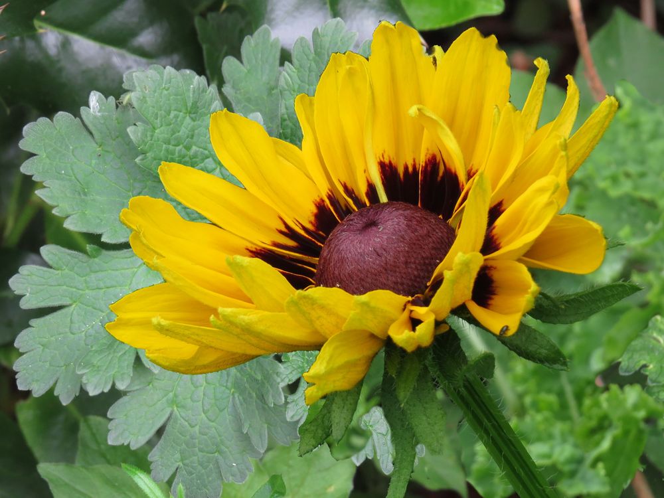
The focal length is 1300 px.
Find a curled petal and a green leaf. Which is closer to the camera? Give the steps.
Curled petal: at (568, 246), depth ≈ 18.1 cm
Green leaf: at (77, 323), depth ≈ 23.2 cm
Compare the depths: 18.1 < 23.2
Closer to the camera: curled petal
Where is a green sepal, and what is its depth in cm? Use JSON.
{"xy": [580, 303], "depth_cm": 18.3}
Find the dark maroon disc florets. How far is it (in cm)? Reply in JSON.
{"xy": [385, 249], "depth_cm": 19.2}
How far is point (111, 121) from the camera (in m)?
0.237
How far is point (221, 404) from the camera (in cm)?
22.6
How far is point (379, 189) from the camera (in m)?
0.207
